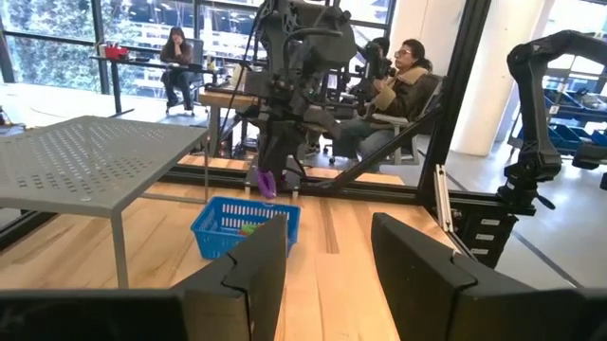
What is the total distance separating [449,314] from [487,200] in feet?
2.694

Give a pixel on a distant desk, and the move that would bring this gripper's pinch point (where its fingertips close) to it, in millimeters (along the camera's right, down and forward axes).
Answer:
[182, 65], offset (-1454, -1286, 3483)

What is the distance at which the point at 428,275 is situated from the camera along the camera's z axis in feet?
0.225

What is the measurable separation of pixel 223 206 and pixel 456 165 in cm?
368.3

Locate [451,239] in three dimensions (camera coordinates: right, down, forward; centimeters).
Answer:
(29.0, 13.0, 60.5)

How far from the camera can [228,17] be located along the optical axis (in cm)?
356.2

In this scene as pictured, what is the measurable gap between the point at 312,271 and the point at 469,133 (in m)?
4.154

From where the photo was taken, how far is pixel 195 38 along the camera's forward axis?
360.6 centimetres

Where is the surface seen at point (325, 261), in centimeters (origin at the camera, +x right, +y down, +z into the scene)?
(3.3, 14.2, 49.2)

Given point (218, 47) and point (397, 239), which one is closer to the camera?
point (397, 239)

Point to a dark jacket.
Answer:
[403, 85]

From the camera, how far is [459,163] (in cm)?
374.4

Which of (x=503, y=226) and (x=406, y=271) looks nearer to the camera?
(x=406, y=271)

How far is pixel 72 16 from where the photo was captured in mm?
3585

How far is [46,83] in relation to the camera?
3.844m

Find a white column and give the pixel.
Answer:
(432, 56)

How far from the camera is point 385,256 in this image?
0.303 ft

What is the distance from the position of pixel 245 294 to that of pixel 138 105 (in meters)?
4.349

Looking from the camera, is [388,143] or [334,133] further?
[388,143]

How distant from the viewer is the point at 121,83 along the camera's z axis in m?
3.741
